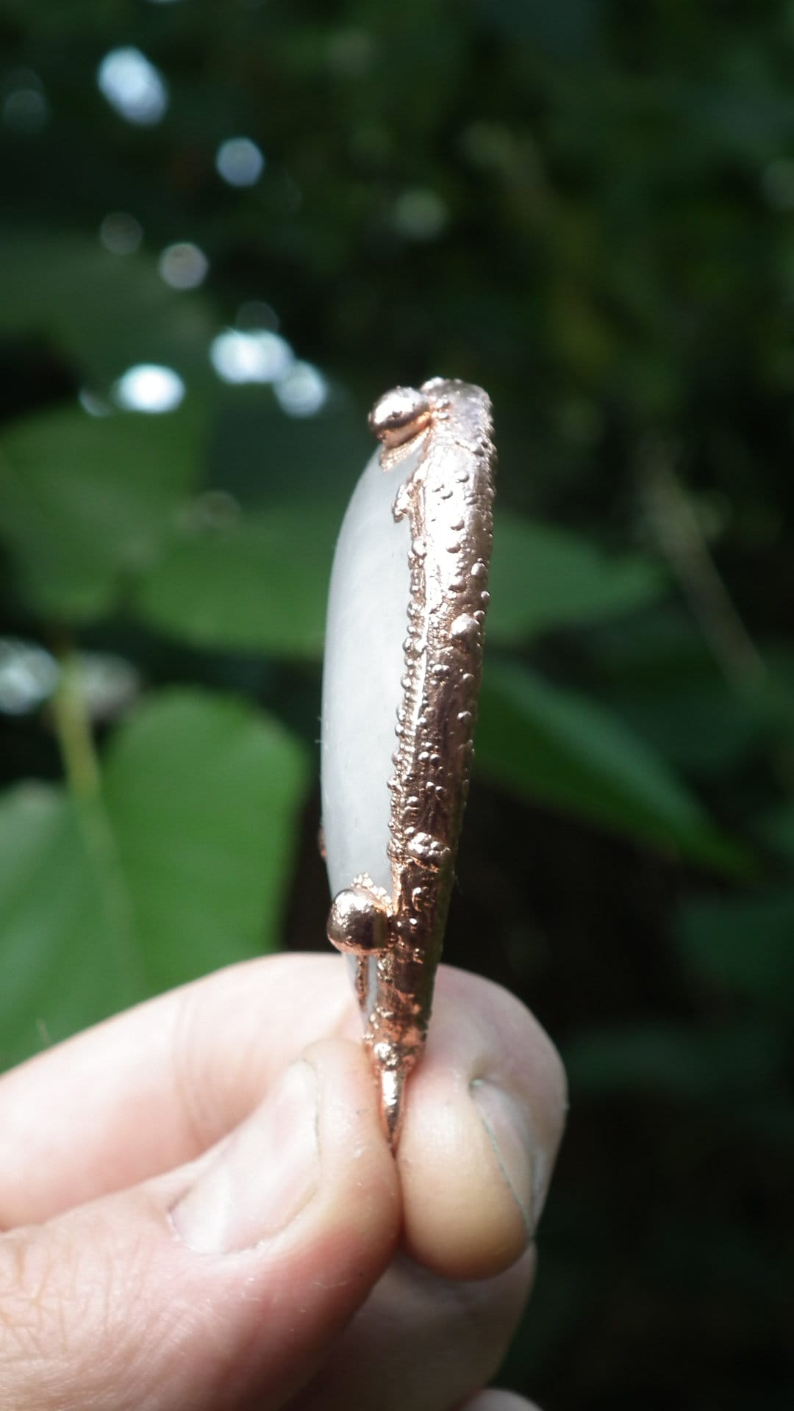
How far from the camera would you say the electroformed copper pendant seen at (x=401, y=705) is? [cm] The depth is 11.8 centimetres.
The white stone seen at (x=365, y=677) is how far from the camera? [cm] It's about 12.2 centimetres away.
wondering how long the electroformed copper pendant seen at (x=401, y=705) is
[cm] Best guess, 4.7 centimetres.
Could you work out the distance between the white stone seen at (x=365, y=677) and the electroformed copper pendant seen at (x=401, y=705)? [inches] Looks like 0.2 inches.
